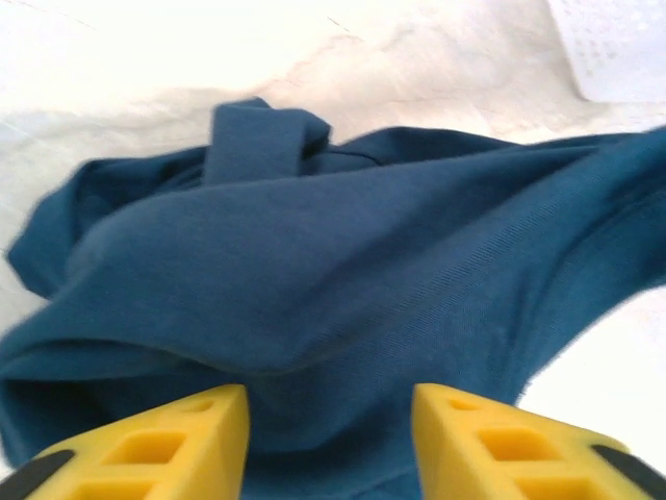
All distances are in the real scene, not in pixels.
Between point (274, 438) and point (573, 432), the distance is 69mm.
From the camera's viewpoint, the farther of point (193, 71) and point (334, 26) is point (334, 26).
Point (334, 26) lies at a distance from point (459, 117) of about 119mm.
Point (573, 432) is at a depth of 67mm.
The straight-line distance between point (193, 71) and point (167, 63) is 16mm.
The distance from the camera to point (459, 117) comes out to 324mm.
